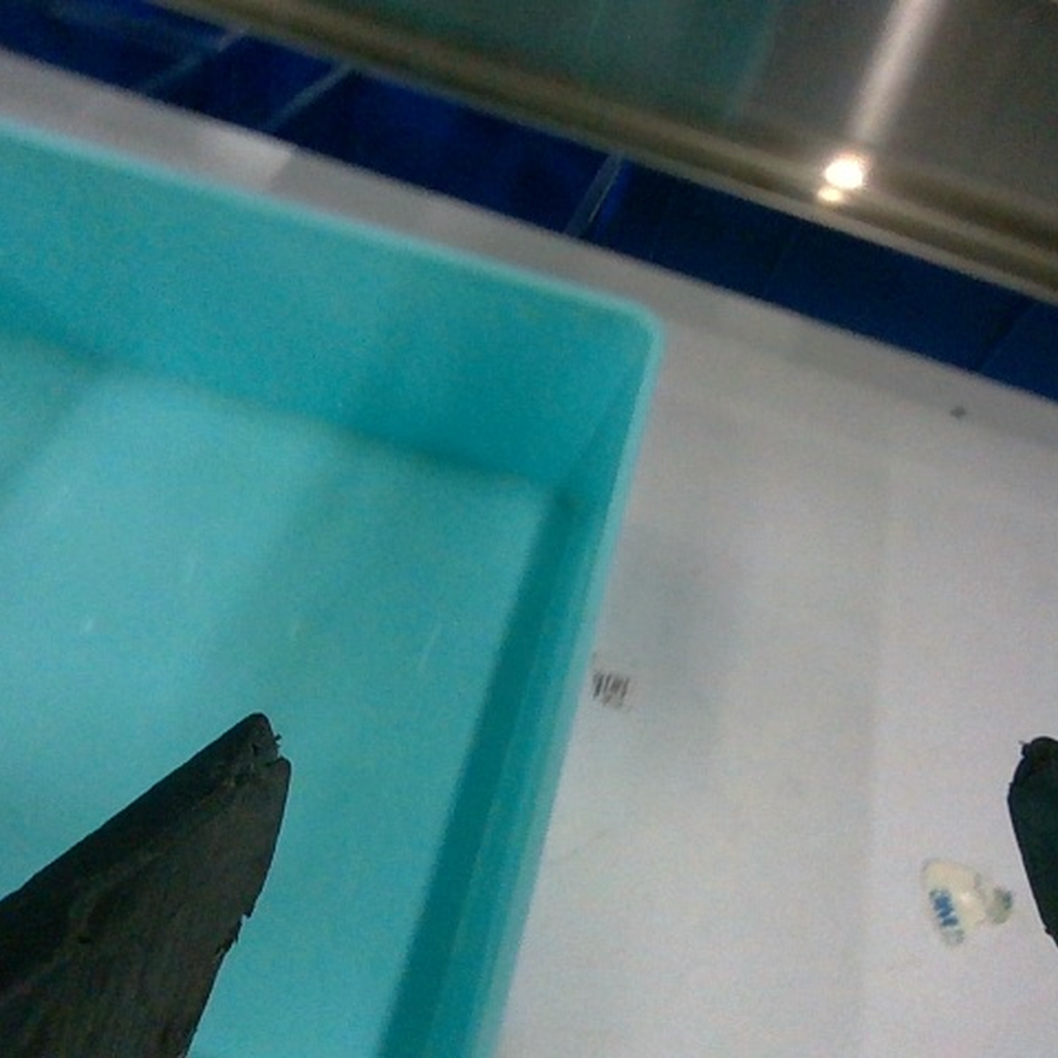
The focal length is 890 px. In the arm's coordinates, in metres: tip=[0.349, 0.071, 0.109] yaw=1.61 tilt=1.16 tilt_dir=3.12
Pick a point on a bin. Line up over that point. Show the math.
Bin: at (179, 552)
Where the gripper would land: (494, 1022)
Gap right in the image ≈ -0.128 m
Gap up in the image ≈ 0.150 m
Image right, in the arm's axes = (cos(yaw), sin(yaw)) = (cos(1.61), sin(1.61)) = (-0.039, 0.999)
Image up, in the arm's axes = (-sin(yaw), cos(yaw)) = (-0.999, -0.039)
Move = gap right × image right + gap up × image up = -0.128 × (-0.039, 0.999) + 0.150 × (-0.999, -0.039) = (-0.145, -0.134) m
New position = tip + move = (0.349, 0.071) + (-0.145, -0.134) = (0.204, -0.063) m
Distance to move = √((-0.145)² + (-0.134)²) = 0.197 m
Lined up already (within 0.02 m)? 0.197 ≥ 0.02, so no
